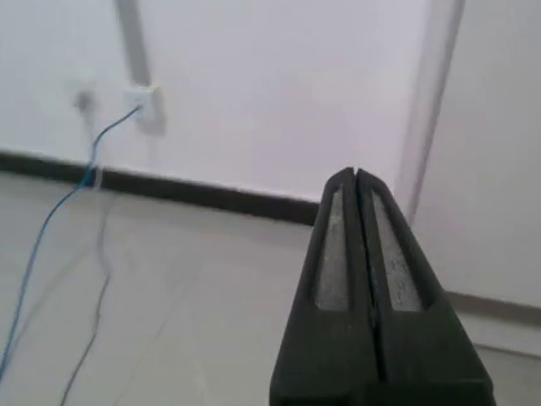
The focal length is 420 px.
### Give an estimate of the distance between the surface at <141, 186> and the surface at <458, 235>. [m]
~0.643 metres

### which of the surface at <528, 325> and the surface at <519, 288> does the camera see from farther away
the surface at <528, 325>

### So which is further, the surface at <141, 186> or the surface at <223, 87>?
the surface at <141, 186>

